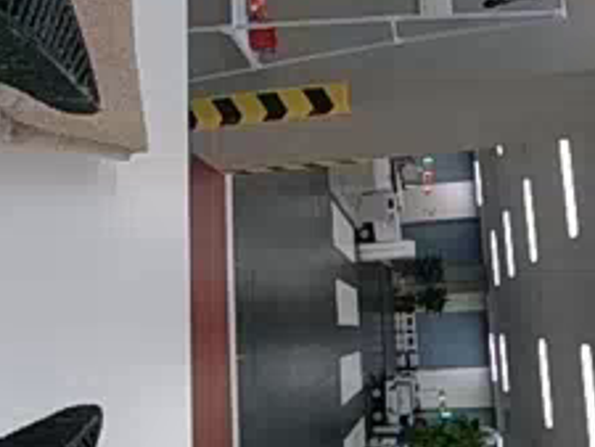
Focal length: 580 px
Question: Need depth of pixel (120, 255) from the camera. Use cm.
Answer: 47.8 centimeters

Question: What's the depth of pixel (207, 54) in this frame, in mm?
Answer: 2348 millimeters

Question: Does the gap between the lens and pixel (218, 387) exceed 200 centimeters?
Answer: yep

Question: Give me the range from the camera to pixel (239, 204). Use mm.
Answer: 3558 millimeters

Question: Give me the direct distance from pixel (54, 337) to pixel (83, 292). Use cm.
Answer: 4.5 centimeters

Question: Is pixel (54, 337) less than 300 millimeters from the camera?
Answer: nope

